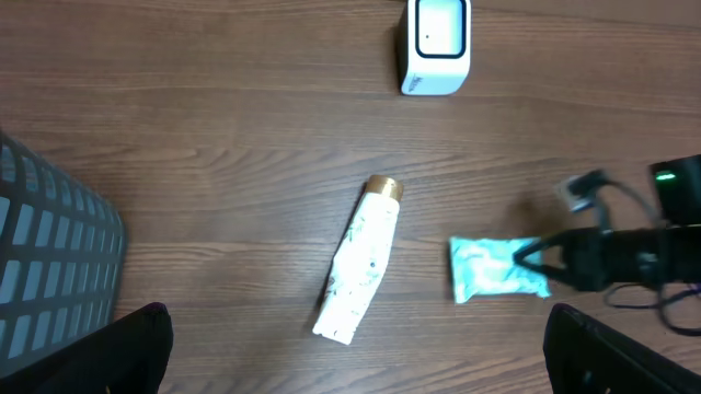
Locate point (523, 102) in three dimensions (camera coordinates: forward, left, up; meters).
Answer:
(0.560, -0.270, 0.152)

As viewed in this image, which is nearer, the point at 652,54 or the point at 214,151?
the point at 214,151

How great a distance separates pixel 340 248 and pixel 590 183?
12.02 inches

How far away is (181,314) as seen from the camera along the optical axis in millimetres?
427

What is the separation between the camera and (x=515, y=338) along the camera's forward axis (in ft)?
1.583

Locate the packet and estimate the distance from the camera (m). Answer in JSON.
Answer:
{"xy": [494, 269], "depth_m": 0.452}

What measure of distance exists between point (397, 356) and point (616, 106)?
0.538 m

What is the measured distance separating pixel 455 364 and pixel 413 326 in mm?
74

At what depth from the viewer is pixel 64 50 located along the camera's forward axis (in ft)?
1.537

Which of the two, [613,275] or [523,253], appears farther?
[523,253]

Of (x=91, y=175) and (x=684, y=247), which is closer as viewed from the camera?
(x=684, y=247)

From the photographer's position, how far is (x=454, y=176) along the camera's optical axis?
51.6 centimetres

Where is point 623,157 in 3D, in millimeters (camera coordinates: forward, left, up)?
(569, -438, 66)

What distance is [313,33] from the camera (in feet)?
1.735

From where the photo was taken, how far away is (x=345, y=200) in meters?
0.485

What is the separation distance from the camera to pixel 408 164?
509mm

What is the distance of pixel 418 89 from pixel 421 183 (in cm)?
13.8

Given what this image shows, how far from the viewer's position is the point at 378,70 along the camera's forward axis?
0.532 m

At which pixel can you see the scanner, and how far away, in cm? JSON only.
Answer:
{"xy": [435, 44], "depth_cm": 47.6}
